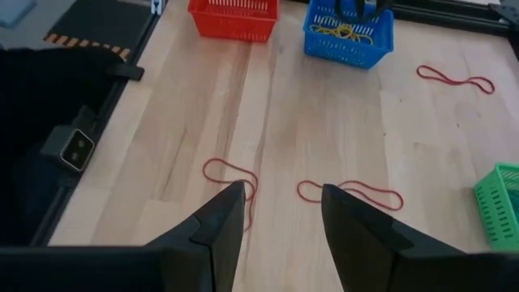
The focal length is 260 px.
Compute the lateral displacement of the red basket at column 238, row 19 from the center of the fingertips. 4.9 cm to the left
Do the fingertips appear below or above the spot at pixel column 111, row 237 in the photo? above
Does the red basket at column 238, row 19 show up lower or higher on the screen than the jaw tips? higher
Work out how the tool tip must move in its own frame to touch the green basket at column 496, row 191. 29.4 cm to the right, 11.5 cm down and 20.2 cm forward
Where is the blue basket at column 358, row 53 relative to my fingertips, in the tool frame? 15.4 cm to the right, 4.8 cm up and 38.1 cm forward
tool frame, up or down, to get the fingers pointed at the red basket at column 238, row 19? up
